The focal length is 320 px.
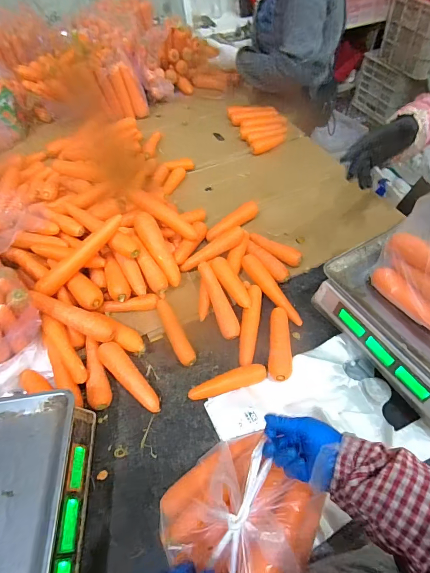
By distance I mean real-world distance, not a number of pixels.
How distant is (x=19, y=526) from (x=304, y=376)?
441 millimetres

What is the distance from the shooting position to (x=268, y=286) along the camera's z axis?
0.658 metres

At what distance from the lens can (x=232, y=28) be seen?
1586 millimetres

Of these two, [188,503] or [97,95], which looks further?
[97,95]

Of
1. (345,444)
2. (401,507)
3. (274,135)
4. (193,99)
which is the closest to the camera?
(401,507)

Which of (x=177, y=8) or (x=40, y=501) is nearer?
(x=40, y=501)

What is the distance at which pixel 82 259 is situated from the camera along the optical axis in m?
0.642

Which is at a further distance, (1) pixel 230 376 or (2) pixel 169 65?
(2) pixel 169 65

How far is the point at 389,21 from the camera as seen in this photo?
1.417 meters

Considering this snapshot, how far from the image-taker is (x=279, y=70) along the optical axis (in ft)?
2.977

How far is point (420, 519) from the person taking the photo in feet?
0.884

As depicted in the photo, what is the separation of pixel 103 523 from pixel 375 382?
0.467 m

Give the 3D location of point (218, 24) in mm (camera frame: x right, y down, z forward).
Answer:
(20, -1237, 1584)

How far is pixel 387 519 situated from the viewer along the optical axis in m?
0.283

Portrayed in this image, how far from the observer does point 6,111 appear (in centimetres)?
105.3

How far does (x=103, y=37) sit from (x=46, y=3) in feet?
1.980

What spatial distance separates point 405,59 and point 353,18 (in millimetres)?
296

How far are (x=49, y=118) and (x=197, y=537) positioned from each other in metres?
1.284

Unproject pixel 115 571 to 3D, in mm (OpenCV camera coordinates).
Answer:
(-131, 378, 422)

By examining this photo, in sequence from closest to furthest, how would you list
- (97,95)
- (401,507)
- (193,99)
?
(401,507)
(97,95)
(193,99)

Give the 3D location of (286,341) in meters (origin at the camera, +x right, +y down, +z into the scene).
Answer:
(0.130, 0.101, 0.572)

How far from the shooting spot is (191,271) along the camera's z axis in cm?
72.0

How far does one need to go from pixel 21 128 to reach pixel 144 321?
0.869m
